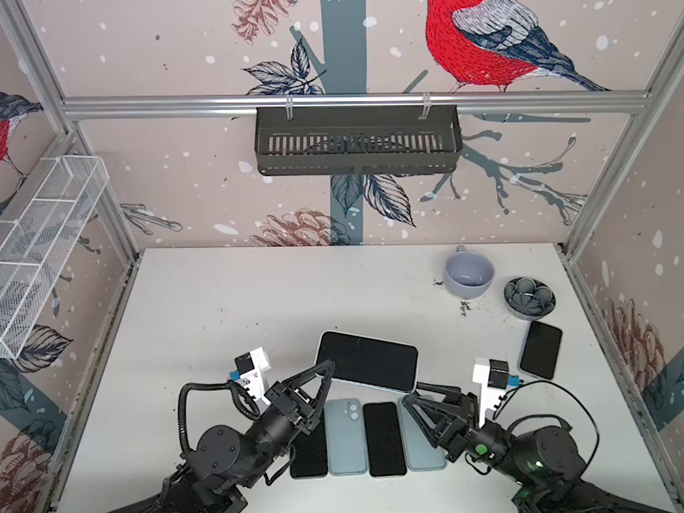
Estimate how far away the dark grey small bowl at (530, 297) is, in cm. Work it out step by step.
Endpoints: (503, 297), (556, 297)
Actual size ≈ 11.7 cm
Apparent size = 556 - 503 = 53 px
Focal length ≈ 460 px
Distance = focal length · actual size / apparent size = 460 · 11.7 / 53 = 101.5 cm
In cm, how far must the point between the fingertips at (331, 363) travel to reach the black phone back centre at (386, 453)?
30.2
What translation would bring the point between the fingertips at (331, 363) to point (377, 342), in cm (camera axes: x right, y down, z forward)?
7.0, -3.0, 1.1
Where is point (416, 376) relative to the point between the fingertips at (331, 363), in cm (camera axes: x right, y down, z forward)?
12.3, 1.5, -2.0
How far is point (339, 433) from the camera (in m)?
0.91
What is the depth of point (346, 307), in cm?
113.5
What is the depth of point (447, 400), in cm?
69.1
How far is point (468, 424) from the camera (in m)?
0.63
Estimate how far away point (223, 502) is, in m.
0.61
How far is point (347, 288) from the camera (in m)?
1.17
